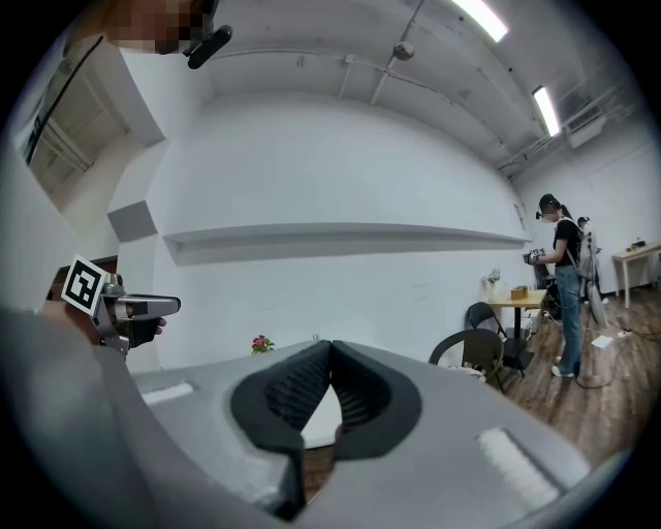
Q1. I need to know if the surface at (418, 250) is closer than 100 inches to the camera.
A. No B. Yes
A1. B

Q2. From the camera, how far is the surface at (346, 304)?
A. 37.7 inches B. 77.0 inches
A2. A

Q3. If I'm looking through this camera, how far away is the surface at (249, 300)?
A. 33.0 inches B. 52.3 inches
A3. A

Q4. For this image, determine the depth of the surface at (453, 311).
A. 45.2 inches B. 71.4 inches
A4. A

Q5. Please tell me the depth of the surface at (406, 334) as seen from the camera.
A. 10.7 inches B. 16.5 inches C. 25.6 inches D. 39.6 inches
A5. D

